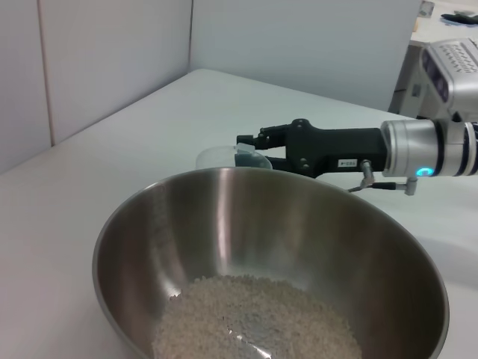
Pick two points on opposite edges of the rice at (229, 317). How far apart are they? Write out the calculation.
True span ≈ 13.8 cm
Opposite edges: (162, 317), (341, 317)
Span in pixels = 341 - 162 = 179 px
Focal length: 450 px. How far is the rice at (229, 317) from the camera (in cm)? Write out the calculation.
Distance from the camera = focal length * true span / span in pixels = 450 * 13.8 / 179 = 34.7 cm
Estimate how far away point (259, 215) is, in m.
0.390
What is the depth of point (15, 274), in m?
0.374
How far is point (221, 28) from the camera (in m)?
0.820
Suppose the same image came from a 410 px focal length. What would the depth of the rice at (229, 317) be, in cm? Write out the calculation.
Distance from the camera = focal length * true span / span in pixels = 410 * 13.8 / 179 = 31.6 cm
